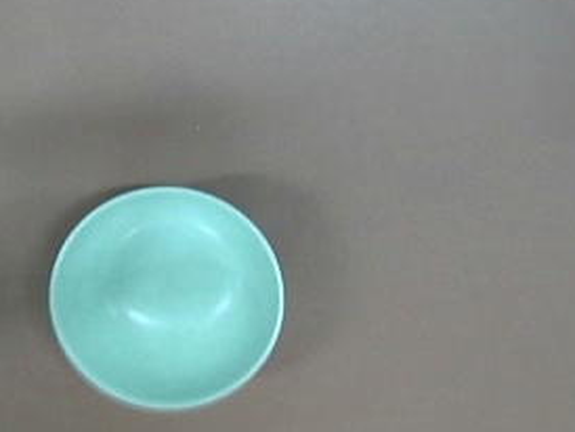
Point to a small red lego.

The camera can't see the small red lego from here.

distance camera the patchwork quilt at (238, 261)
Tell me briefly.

No patchwork quilt in view, so I can't say.

